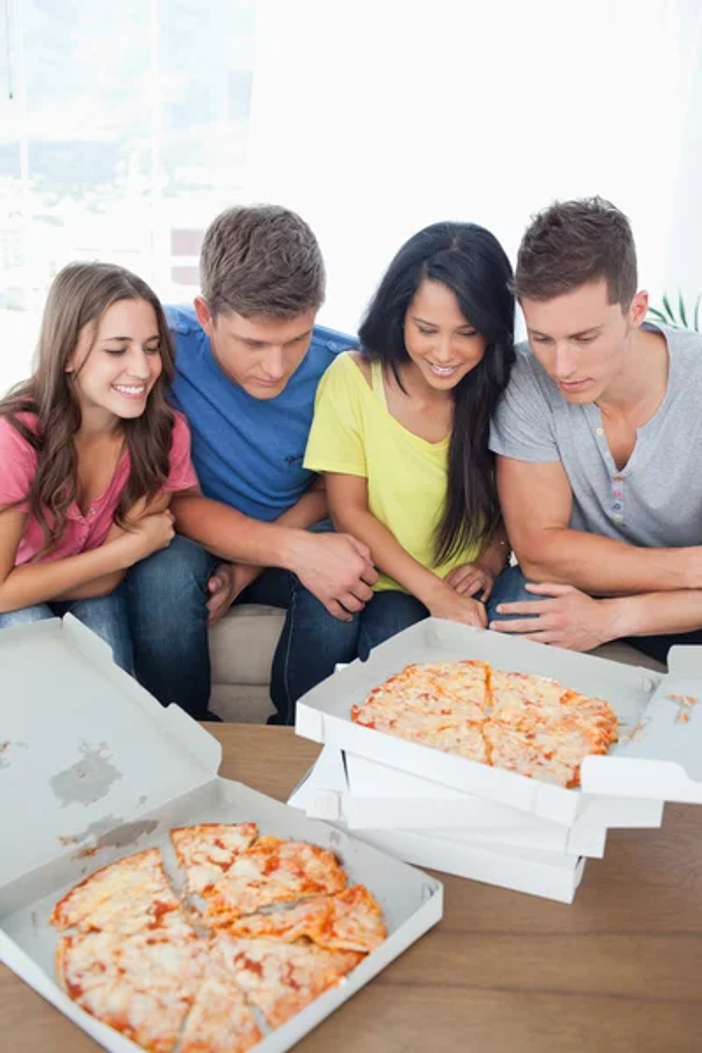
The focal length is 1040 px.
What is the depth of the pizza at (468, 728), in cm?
120.4
